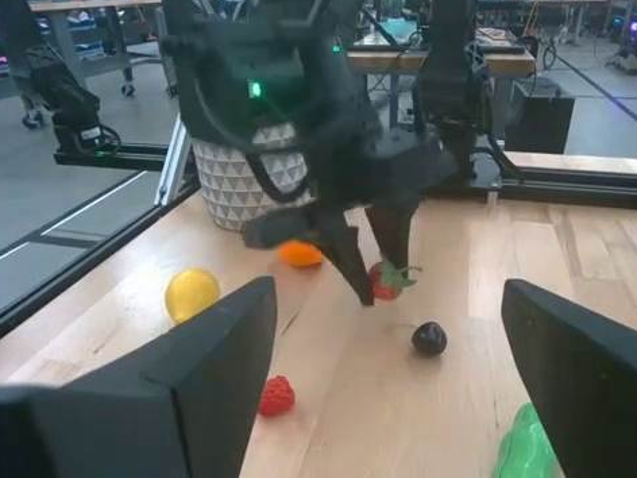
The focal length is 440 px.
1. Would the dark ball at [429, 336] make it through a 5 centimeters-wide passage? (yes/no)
yes
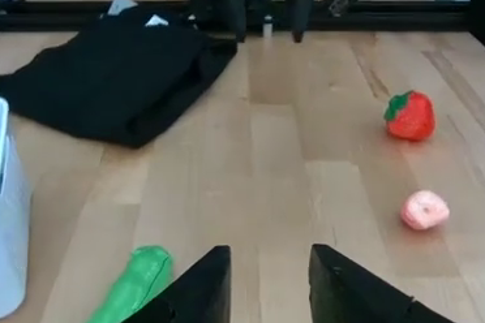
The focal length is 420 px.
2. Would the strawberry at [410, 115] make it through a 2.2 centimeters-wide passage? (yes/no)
no
